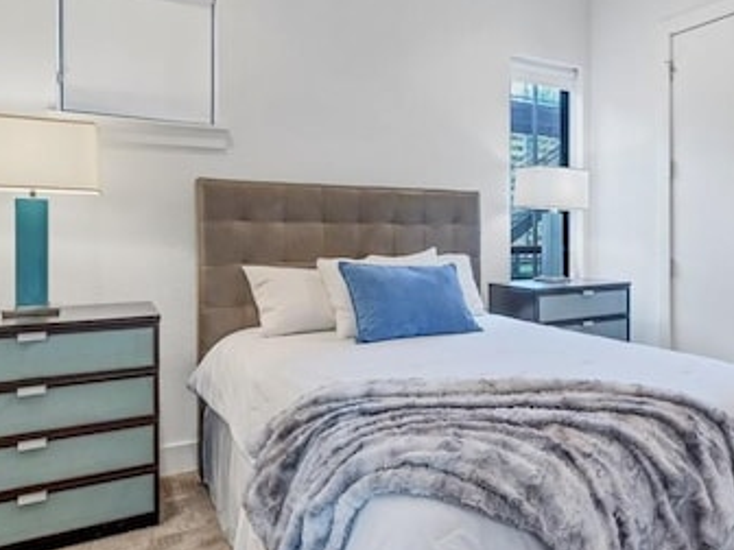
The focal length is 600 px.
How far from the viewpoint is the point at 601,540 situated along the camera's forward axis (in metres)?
1.10

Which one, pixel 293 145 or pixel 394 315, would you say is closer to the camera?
pixel 394 315

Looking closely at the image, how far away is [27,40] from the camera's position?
2.71 m

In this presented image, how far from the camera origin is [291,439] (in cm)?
154

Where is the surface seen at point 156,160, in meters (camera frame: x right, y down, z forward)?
(-0.93, -0.53, 2.90)

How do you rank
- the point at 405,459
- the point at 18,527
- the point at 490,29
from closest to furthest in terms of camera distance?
1. the point at 405,459
2. the point at 18,527
3. the point at 490,29

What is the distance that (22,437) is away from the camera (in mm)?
2293

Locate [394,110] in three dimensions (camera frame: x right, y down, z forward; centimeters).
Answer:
(17, -95, 342)

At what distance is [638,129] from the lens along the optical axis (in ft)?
12.0

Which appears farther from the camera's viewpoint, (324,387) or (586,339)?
(586,339)

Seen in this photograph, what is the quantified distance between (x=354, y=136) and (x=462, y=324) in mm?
1316

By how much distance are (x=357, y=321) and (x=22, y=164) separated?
1.31m

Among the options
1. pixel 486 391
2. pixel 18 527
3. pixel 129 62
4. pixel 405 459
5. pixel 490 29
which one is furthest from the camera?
pixel 490 29

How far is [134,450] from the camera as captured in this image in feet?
8.04

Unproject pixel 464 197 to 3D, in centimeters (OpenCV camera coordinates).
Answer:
(59, -46, 352)

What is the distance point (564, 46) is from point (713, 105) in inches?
46.1

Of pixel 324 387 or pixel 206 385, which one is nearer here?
pixel 324 387

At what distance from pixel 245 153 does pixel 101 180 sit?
63 centimetres

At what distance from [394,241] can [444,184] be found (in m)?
0.56

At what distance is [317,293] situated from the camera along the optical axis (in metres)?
2.77

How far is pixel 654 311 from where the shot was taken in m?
3.60

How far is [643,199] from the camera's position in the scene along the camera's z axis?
366 cm

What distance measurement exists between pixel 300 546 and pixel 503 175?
2.95 m
